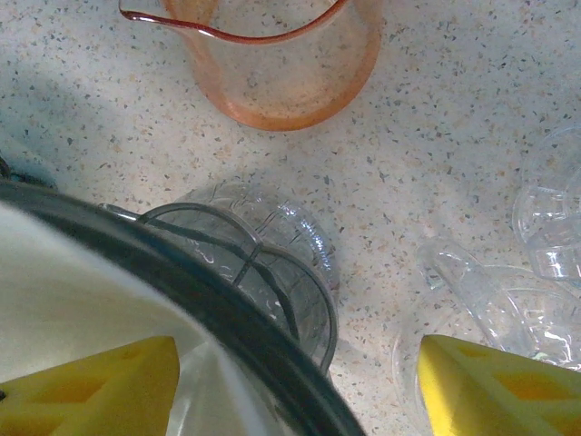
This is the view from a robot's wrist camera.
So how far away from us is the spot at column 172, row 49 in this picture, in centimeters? It's 20.4 centimeters away.
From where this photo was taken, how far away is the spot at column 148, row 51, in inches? 8.1 inches.
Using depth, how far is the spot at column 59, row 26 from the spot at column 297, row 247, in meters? 0.191 meters
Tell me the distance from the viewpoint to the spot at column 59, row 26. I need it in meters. The spot at column 59, row 26 sits about 0.208 meters away.
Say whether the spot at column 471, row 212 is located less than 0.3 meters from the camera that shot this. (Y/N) Y.
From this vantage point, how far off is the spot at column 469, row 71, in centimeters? The spot at column 469, row 71 sits about 19.4 centimeters away.
